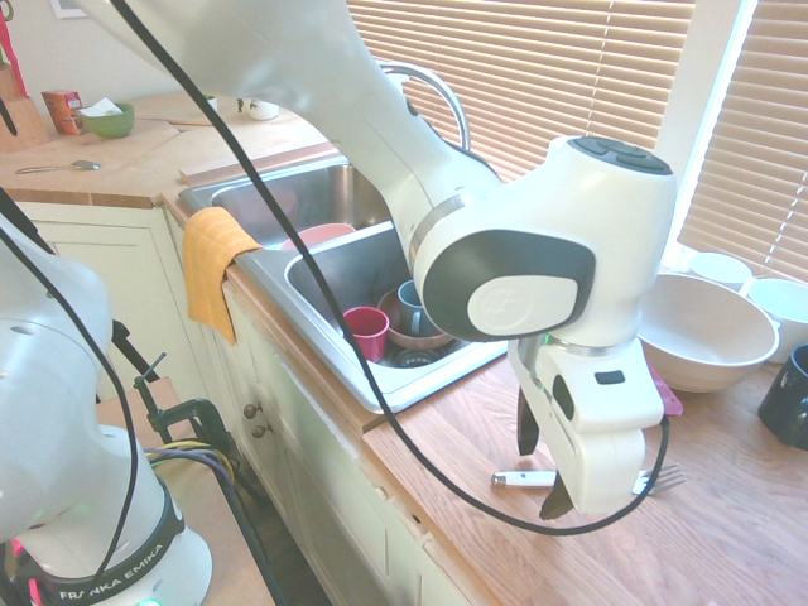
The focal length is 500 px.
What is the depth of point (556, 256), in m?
0.294
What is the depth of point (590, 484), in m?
0.350
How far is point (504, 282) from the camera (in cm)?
29.5
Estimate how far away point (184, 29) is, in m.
0.205
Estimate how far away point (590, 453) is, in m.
0.343
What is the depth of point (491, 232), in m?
0.292
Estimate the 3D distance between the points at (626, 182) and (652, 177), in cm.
1.6
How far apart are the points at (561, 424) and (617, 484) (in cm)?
6.1
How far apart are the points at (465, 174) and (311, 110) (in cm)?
11.5
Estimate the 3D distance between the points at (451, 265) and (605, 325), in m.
0.128
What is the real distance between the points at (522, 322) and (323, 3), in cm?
20.6
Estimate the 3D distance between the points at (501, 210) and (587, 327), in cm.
11.1
